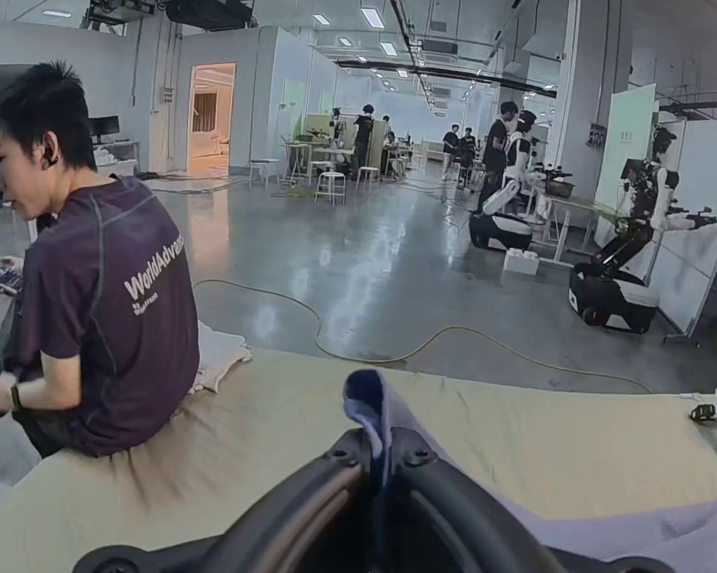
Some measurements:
(1) Does point <622, 351> or point <469, 559> sit farther from the camera?
Options: point <469, 559> | point <622, 351>
Solution: point <622, 351>
(2) Does point <399, 238> or point <569, 307> sit farther from the camera?
Options: point <399, 238> | point <569, 307>
Solution: point <399, 238>
(3) Does point <333, 487> or point <228, 82> sit farther from the camera?
Options: point <333, 487> | point <228, 82>
Solution: point <228, 82>
(4) What's the distance to point <409, 114> from the camera position?
Options: 21.1 feet | 103.2 feet | 35.8 feet | 60.8 feet
Solution: 21.1 feet
(5) From point <569, 307>, how far is point <469, 559>?
Options: 6.1 feet | 9.9 feet
Solution: 9.9 feet
(6) How far would I have to move to get from point <228, 82> to point <622, 351> in a straight line?
Options: 24.7 feet | 14.6 feet | 8.7 feet
Solution: 24.7 feet
